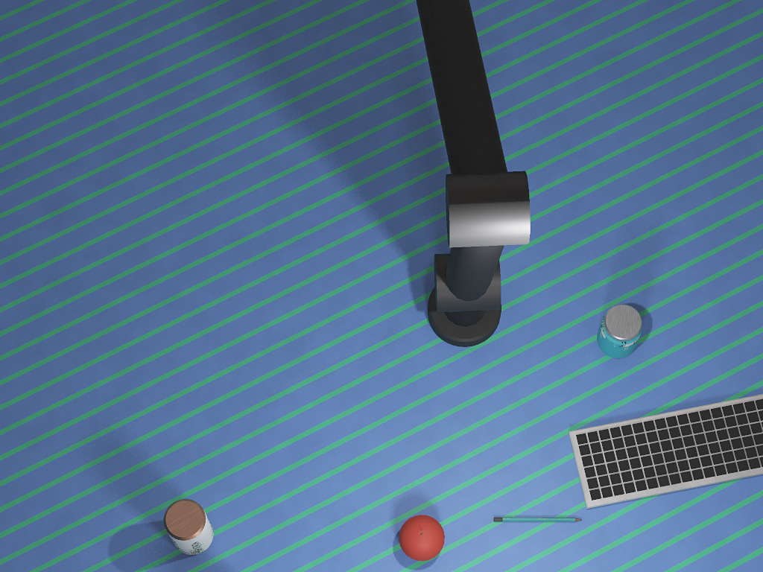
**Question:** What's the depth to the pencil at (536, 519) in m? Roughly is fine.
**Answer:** 2.8

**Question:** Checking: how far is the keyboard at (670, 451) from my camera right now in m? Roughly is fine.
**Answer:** 2.8

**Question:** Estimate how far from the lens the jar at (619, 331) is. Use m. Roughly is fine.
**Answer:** 2.8

